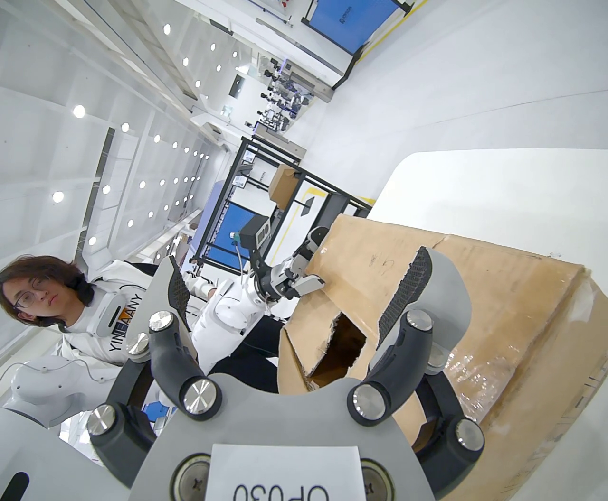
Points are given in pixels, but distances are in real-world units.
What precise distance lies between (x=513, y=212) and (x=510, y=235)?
0.108ft

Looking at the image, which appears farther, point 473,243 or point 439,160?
point 439,160

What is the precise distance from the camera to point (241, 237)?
0.37m

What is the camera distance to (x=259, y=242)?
0.38 metres

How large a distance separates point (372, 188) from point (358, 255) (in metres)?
1.64

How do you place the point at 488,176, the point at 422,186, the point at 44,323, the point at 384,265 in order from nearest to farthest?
the point at 384,265
the point at 488,176
the point at 422,186
the point at 44,323

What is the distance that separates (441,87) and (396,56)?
1.22 meters

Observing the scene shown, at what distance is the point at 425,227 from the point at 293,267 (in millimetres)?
260

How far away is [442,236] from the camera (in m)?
0.17

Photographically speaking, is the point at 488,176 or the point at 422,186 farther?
the point at 422,186

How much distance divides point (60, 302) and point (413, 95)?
2393 millimetres

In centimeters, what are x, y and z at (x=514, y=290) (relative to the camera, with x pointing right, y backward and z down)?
(12.8, -11.9, 2.7)

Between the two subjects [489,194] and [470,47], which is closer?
[489,194]

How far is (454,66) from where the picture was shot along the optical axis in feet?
4.52

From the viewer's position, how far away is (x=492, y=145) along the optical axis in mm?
971

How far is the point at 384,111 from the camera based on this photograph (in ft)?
6.74

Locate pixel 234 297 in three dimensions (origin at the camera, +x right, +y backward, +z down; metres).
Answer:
(-0.110, -0.445, 0.107)

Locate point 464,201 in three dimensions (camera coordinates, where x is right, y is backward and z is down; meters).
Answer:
(0.286, -0.356, -0.067)

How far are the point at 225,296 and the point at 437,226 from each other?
421 mm

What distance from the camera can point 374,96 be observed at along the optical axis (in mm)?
2375

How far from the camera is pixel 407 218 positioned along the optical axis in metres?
0.47

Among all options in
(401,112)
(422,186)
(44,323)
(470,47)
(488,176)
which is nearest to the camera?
(488,176)

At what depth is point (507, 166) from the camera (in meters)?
0.30
